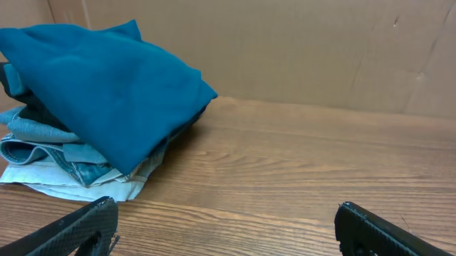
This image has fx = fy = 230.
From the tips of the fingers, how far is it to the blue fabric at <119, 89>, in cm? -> 22.0 cm
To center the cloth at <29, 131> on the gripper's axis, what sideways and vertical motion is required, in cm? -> left by 23.9 cm, down by 5.1 cm
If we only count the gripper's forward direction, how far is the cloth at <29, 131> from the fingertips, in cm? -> 17.3 cm
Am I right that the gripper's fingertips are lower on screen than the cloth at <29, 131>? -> yes
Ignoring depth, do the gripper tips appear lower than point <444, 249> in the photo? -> no
